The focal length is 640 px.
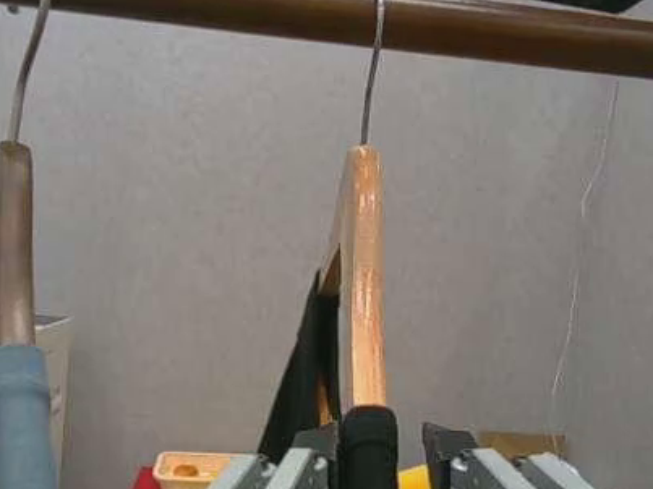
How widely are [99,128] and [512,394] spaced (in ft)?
3.084

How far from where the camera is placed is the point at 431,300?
1242 millimetres

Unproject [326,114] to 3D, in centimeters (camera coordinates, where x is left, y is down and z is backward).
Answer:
(-0.2, -24.1, -121.2)

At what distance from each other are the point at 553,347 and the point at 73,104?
3.381 ft

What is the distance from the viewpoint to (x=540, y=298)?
49.80 inches

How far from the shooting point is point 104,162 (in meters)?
1.177

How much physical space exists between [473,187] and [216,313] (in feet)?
1.815

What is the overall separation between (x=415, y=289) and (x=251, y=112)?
45.4 cm

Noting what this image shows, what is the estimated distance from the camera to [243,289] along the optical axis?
3.916 ft

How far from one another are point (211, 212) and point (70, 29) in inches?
16.30

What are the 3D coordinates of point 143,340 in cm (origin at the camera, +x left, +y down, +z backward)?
(33.7, 18.0, -117.8)

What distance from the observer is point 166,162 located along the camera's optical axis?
46.76 inches

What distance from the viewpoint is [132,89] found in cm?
118.2

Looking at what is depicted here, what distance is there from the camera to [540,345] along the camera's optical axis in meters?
1.264

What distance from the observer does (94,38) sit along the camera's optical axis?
120.3 centimetres

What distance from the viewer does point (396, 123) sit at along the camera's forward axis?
4.047 ft

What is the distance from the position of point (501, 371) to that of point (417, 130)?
508 mm

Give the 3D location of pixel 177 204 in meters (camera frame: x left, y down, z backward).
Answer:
(0.272, -0.070, -1.189)
